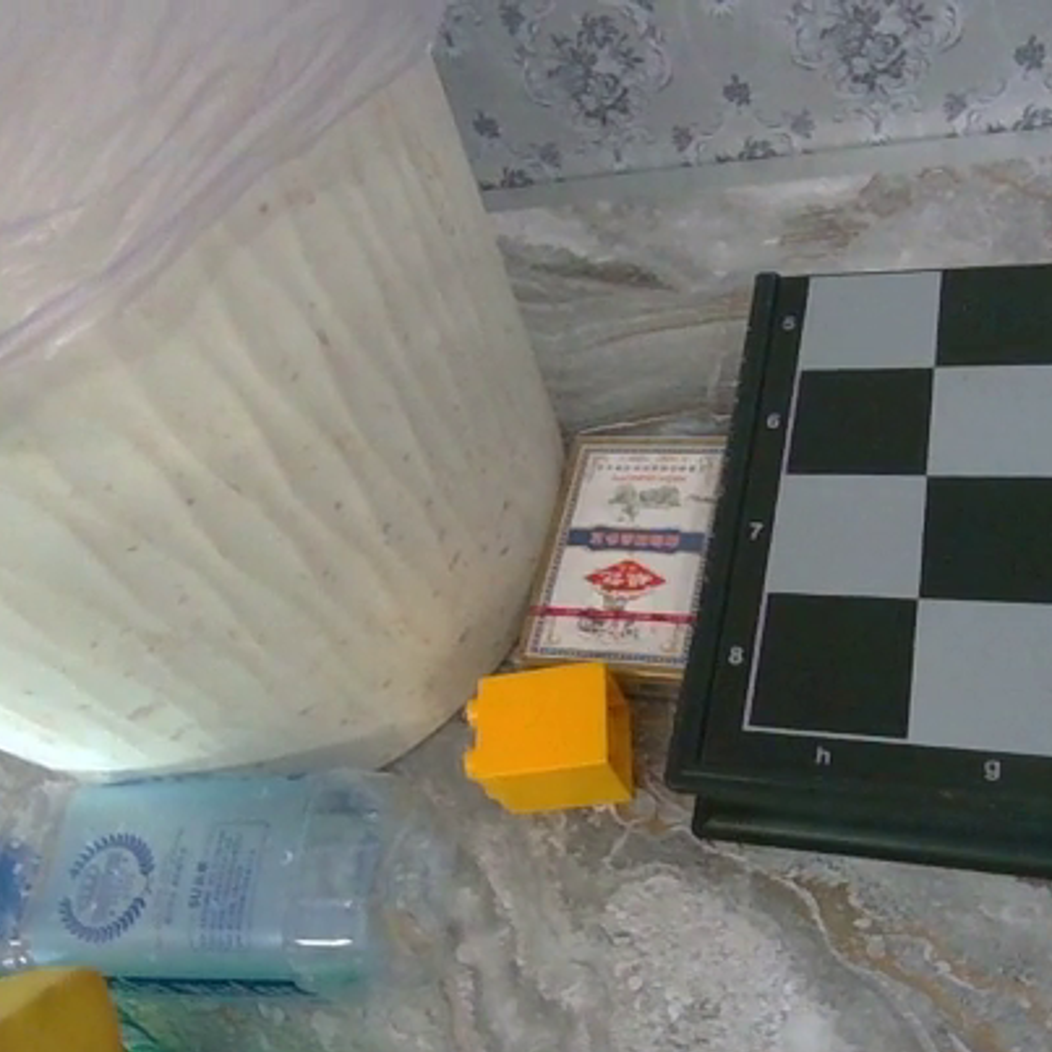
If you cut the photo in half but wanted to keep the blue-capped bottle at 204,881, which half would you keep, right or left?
left
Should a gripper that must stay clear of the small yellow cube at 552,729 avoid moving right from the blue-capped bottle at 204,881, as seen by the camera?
yes
